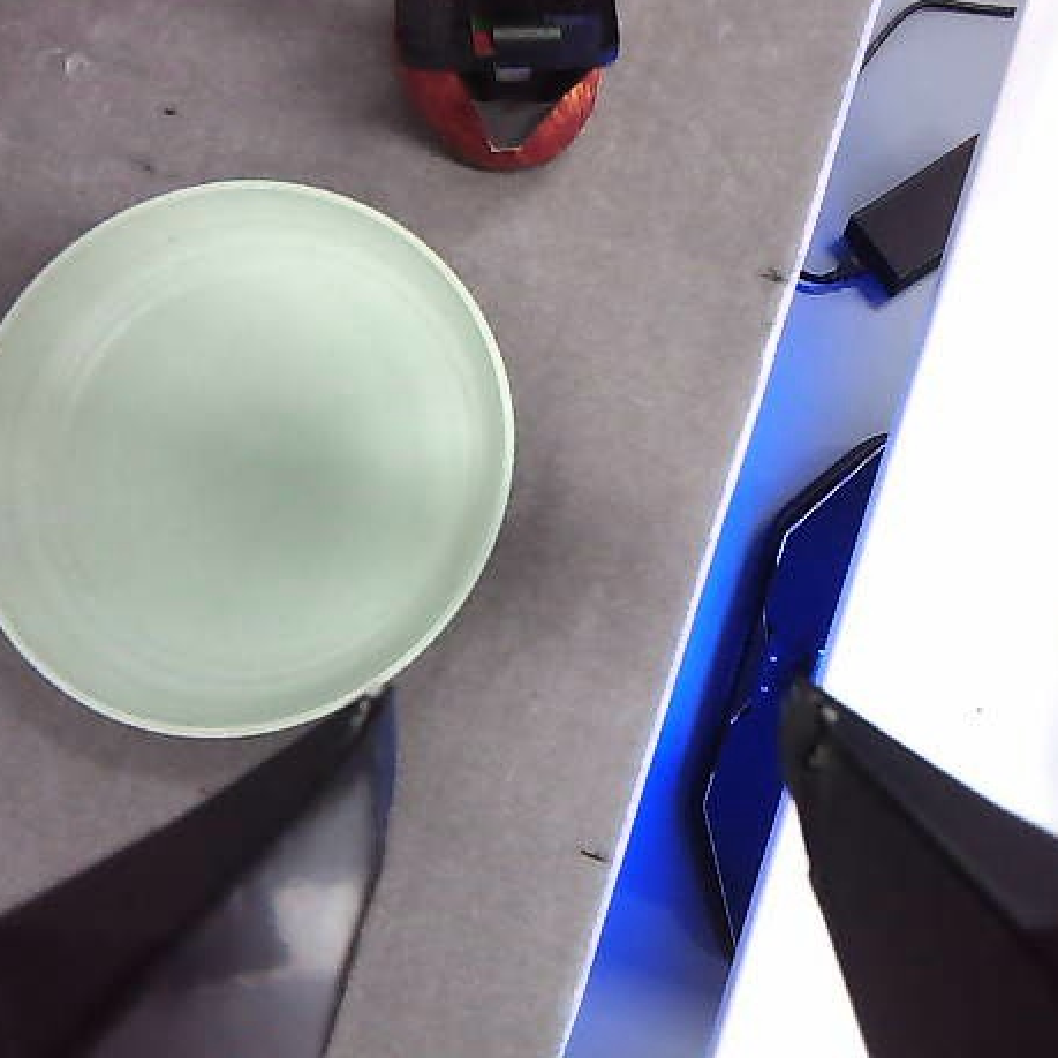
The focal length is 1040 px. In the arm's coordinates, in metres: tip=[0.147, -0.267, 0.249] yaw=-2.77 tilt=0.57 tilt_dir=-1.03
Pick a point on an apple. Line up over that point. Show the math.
Apple: at (561, 123)
Going straight down, the gripper lands at: (668, 719)
Gap right in the image ≈ -0.031 m
Gap up in the image ≈ 0.206 m
Image right, in the arm's axes = (cos(yaw), sin(yaw)) = (cos(-2.77), sin(-2.77)) = (-0.932, -0.363)
Image up, in the arm's axes = (-sin(yaw), cos(yaw)) = (0.363, -0.932)
Move = gap right × image right + gap up × image up = -0.031 × (-0.932, -0.363) + 0.206 × (0.363, -0.932) = (0.104, -0.181) m
Target = tip + move = (0.147, -0.267) + (0.104, -0.181) = (0.251, -0.448) m
Distance to move = √(0.104² + (-0.181)²) = 0.209 m
Lined up already (within 0.02 m)? 0.209 ≥ 0.02, so no
